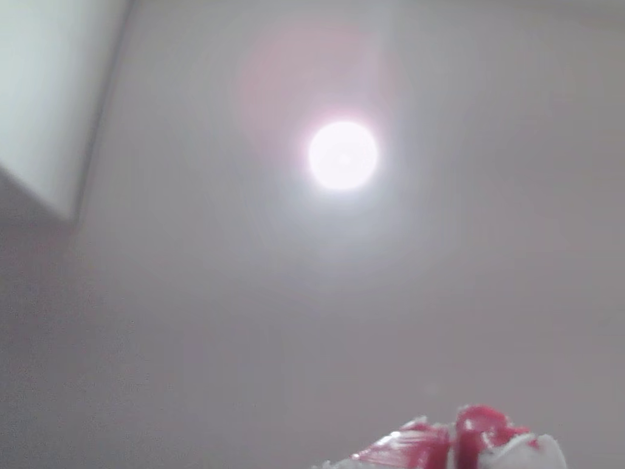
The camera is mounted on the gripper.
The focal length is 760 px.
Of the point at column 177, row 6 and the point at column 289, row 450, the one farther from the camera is the point at column 177, row 6.
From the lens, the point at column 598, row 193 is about 47 inches away.
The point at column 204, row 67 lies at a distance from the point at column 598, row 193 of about 28 inches.
